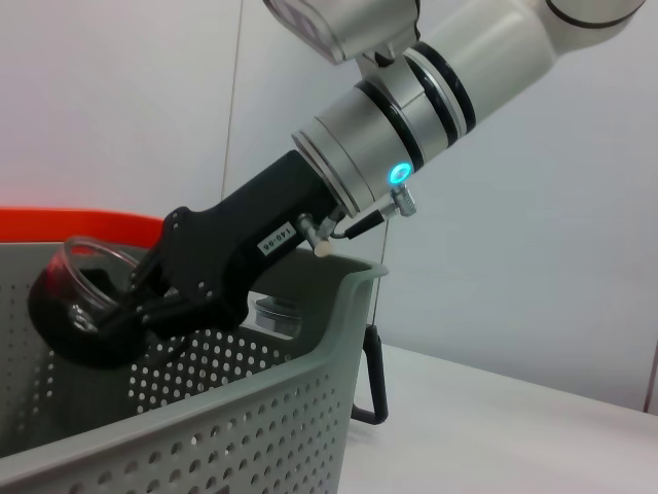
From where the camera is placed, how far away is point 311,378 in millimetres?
302

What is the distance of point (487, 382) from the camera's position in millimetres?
824

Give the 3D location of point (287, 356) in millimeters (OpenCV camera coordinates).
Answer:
(-24, 71, 424)

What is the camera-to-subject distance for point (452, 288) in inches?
36.87

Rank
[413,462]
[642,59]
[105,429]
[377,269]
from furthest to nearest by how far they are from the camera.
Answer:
1. [642,59]
2. [413,462]
3. [377,269]
4. [105,429]

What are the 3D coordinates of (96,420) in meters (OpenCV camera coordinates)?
(-0.173, 0.129, 0.483)

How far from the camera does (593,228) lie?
85.1 centimetres

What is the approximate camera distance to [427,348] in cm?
95.9

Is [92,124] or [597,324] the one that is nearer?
[92,124]

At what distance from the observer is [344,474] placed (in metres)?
0.520

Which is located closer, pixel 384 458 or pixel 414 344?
pixel 384 458

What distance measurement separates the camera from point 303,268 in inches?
16.18

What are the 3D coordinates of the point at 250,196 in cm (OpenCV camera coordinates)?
(-4.0, -3.1, 34.8)

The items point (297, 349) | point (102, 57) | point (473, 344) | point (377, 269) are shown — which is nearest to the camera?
point (377, 269)

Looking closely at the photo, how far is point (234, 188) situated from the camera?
644 mm

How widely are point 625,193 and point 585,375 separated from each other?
25.1cm

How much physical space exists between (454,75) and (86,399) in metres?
0.356

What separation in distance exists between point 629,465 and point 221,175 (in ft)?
1.600

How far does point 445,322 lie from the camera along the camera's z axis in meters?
0.945

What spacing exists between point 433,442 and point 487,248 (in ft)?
1.252

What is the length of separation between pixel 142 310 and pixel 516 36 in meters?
0.250

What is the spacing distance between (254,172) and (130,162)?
17.1cm

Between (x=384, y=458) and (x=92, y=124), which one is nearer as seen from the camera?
(x=92, y=124)
